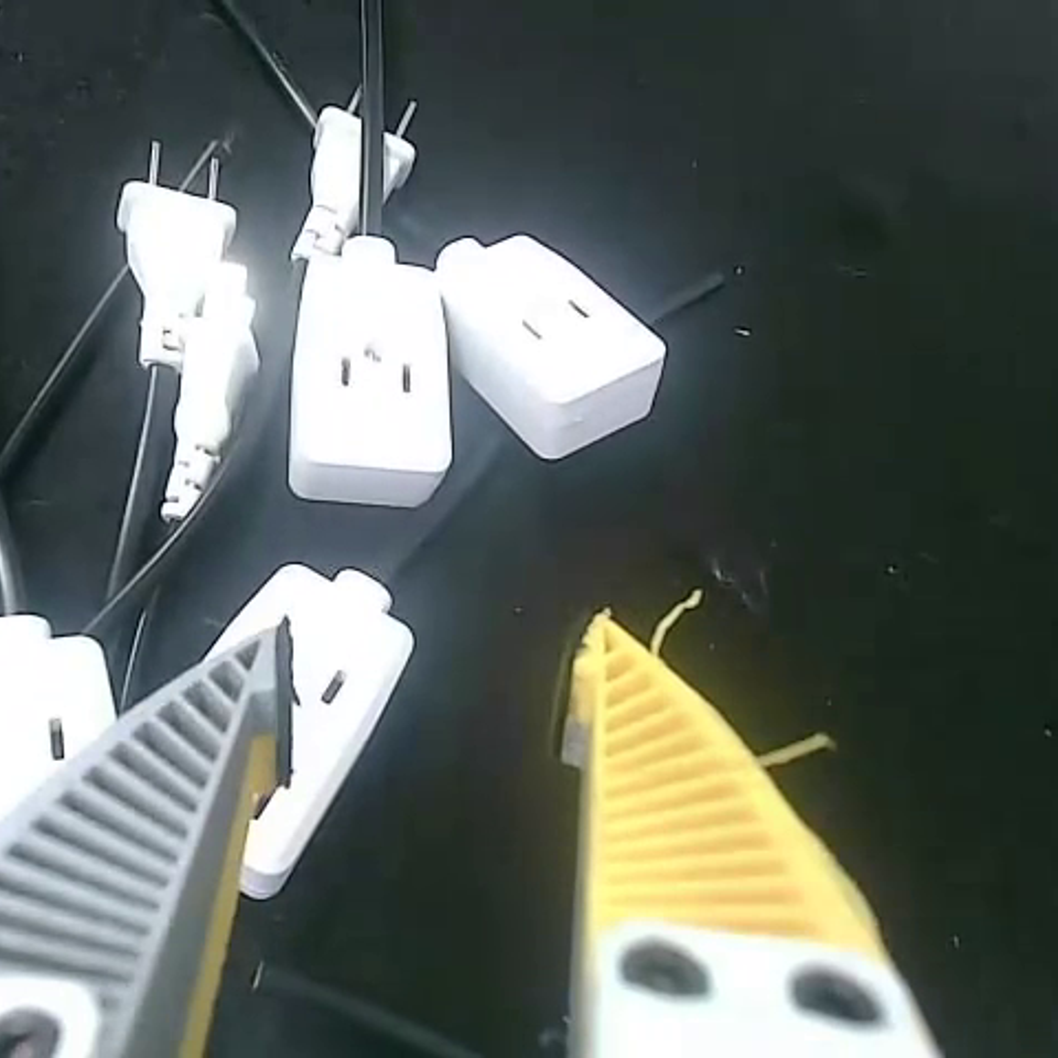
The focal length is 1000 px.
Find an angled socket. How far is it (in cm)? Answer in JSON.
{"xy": [554, 340], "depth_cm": 20.7}
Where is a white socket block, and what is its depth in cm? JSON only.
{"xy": [340, 695], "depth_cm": 16.5}
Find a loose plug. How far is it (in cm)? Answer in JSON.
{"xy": [186, 232], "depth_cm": 21.3}
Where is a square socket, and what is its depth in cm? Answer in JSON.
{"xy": [366, 386], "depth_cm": 19.7}
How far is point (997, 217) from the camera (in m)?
0.294
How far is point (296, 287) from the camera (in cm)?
22.5
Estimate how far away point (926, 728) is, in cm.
20.3
